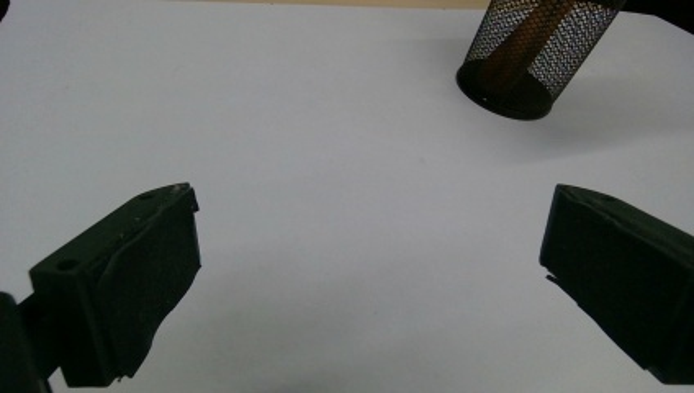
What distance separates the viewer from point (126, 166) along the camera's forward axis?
0.179 meters

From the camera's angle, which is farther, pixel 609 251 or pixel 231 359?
pixel 231 359

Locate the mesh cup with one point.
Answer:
(531, 49)

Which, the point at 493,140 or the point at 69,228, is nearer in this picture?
the point at 69,228

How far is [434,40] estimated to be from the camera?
1.148 ft

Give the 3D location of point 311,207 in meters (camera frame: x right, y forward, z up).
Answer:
(-0.018, 0.184, -0.005)

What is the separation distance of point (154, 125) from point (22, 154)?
0.061 meters

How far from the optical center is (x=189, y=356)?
0.422 feet

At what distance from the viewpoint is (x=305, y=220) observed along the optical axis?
0.585 feet

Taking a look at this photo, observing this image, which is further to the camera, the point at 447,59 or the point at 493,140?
the point at 447,59

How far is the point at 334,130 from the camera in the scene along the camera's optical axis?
0.229 m

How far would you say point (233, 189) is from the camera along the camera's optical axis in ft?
0.599

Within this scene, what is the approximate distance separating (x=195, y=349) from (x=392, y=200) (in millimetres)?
118

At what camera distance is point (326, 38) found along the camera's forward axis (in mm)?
312

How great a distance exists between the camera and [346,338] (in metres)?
0.144

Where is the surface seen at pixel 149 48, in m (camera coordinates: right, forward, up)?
(-0.140, 0.250, 0.105)

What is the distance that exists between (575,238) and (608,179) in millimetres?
216

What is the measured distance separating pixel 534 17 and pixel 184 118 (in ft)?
0.765
